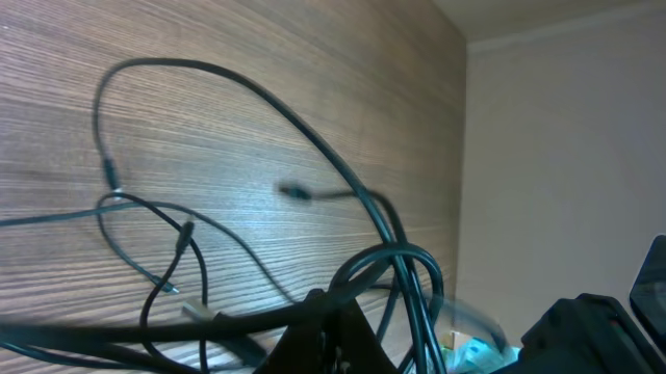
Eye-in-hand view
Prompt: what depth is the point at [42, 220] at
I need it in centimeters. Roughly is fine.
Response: around 26 centimeters

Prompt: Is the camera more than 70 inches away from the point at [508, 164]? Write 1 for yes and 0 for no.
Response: 0

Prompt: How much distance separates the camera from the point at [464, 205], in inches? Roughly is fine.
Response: around 36 inches

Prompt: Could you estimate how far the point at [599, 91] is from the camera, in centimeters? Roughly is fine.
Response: around 73 centimeters

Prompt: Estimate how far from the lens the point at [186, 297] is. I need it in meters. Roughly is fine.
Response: around 0.35 meters

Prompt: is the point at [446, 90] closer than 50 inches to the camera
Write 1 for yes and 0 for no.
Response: 1

